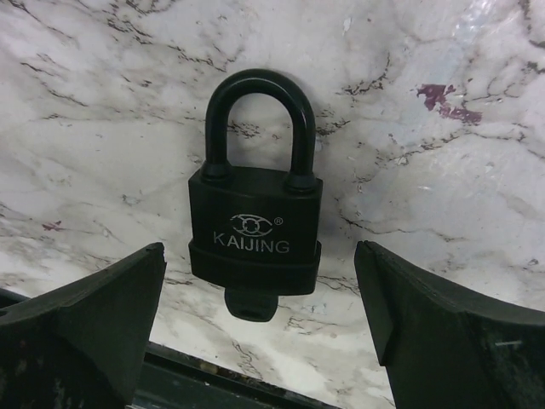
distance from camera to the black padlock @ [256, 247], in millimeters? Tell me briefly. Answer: About 133mm from the camera.
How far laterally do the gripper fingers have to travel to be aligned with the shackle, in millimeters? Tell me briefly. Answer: It's 4mm right.
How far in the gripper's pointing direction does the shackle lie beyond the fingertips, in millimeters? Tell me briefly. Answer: 23mm from the fingertips.
